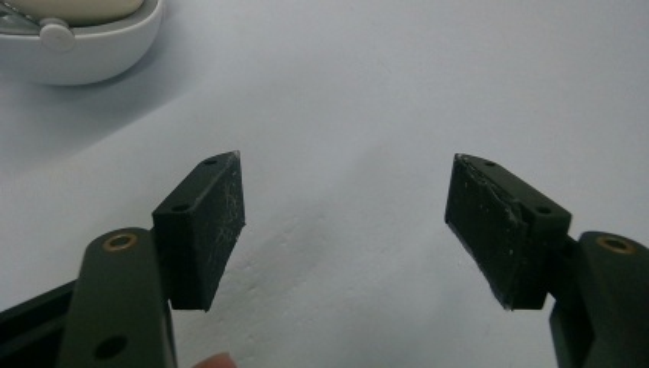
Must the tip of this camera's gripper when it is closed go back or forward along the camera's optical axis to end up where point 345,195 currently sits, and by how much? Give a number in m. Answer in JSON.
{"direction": "forward", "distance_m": 0.046}

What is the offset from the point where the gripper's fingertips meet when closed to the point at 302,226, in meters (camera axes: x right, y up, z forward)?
(-0.015, -0.023, 0.039)

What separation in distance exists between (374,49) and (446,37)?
45mm

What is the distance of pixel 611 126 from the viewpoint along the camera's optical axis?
17.8 centimetres

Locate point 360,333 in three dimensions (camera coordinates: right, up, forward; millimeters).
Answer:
(14, -59, 130)

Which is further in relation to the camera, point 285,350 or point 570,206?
point 570,206

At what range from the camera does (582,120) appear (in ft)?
0.586

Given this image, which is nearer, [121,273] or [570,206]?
[121,273]

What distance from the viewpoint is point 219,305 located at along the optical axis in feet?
0.432

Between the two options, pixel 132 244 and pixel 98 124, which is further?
pixel 98 124

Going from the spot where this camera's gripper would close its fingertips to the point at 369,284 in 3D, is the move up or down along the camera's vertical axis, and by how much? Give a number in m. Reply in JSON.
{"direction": "down", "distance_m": 0.046}

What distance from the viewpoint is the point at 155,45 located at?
181mm

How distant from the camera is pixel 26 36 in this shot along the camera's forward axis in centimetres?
12.5

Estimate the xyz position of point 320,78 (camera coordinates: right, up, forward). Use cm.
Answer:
(-0.2, 5.7, 17.9)

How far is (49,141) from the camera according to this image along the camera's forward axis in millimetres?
156

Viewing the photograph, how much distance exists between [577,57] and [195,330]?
249 mm

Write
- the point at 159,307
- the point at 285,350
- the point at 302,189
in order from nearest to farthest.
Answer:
1. the point at 159,307
2. the point at 285,350
3. the point at 302,189

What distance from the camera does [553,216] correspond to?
0.071 metres

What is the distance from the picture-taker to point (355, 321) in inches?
5.19

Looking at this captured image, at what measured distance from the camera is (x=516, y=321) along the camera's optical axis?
0.135m

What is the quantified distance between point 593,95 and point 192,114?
8.61 inches

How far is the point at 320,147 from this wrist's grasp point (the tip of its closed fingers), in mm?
57

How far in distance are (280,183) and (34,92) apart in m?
0.133

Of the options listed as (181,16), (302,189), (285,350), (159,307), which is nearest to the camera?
(159,307)

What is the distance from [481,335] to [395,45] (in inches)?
6.05

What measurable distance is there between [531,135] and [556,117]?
0.021 metres

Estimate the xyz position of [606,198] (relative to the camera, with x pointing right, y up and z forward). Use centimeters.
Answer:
(13.8, -0.7, 16.1)
